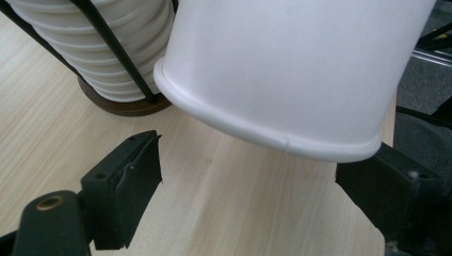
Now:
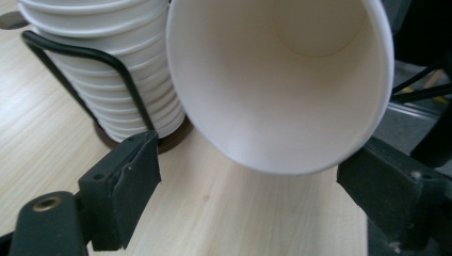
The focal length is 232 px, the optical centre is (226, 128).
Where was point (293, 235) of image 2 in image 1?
[305, 202]
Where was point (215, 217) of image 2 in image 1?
[219, 182]
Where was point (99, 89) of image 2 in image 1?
[64, 32]
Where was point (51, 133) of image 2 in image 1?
[33, 89]
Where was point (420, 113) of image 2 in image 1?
[450, 62]
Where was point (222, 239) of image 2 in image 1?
[226, 206]
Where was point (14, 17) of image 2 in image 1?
out of view
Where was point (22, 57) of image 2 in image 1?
out of view
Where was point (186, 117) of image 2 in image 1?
hidden
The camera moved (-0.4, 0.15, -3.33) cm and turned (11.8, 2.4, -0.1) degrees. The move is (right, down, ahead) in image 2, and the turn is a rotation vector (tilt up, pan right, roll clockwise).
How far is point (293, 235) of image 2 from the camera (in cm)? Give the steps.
Same point in image 1: (305, 202)
Lens distortion: small
With the camera's turn undone = (305, 202) rotated by (-11.8, -2.4, 0.1) degrees = (301, 258)
Disparity in y = 258 - 235 = 23 px
Pixels from centre = 258 - 128 = 130 px
Depth = (focal length × move down - pixels from centre × move ahead) / disparity = (232 × 0.15 - 130 × (-3.33)) / 23 = (34.8 - (-432.9)) / 23 = 467.7 / 23 = 20.3 cm
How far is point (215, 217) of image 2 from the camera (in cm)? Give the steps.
Same point in image 1: (219, 182)
Lens distortion: small
With the camera's turn undone = (219, 182) rotated by (-11.8, -2.4, 0.1) degrees = (208, 236)
Disparity in y = 236 - 217 = 19 px
Pixels from centre = 236 - 128 = 108 px
Depth = (focal length × move down - pixels from centre × move ahead) / disparity = (232 × 0.15 - 108 × (-3.33)) / 19 = (34.8 - (-359.64)) / 19 = 394.44 / 19 = 20.8 cm
